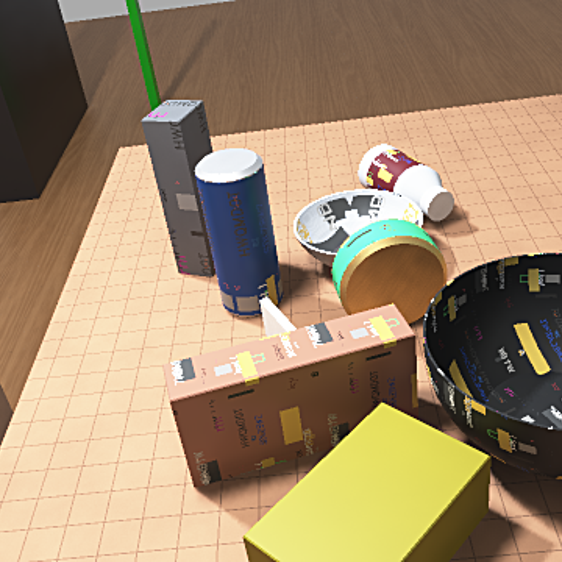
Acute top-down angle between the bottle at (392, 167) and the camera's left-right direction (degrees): 63 degrees
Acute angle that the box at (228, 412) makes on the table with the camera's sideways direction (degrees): 15 degrees
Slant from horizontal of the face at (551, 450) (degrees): 83 degrees
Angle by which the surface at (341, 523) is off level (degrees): 0 degrees
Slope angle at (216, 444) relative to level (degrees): 90 degrees
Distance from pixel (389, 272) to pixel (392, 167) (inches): 7.7 in
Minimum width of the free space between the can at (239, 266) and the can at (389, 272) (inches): 2.1 in
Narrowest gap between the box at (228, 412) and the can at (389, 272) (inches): 2.5 in
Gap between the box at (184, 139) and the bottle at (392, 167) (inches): 6.0 in
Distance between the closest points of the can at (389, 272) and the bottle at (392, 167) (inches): 3.9 in
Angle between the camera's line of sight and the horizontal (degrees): 34 degrees
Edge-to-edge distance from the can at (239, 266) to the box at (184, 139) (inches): 1.3 in
